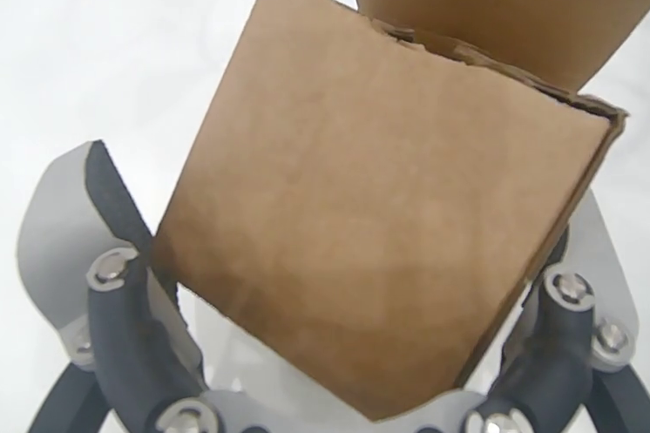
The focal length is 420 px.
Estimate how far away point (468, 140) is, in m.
0.091
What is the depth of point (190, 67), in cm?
22.3
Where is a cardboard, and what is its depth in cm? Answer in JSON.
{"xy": [379, 177], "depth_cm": 9.5}
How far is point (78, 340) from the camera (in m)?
0.077
